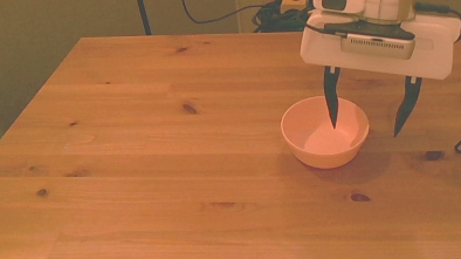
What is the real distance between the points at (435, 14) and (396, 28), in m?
0.054
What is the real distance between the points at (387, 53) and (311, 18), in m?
0.109
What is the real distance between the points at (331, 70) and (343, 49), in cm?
3.8
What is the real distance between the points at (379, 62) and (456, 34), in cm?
10.2
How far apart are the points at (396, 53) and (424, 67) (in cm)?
4.0
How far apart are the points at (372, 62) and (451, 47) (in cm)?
9.9
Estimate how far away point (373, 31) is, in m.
0.598
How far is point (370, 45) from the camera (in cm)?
60.3
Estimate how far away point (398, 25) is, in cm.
58.5
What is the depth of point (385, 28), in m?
0.579
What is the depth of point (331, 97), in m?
0.650
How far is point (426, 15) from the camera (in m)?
0.588
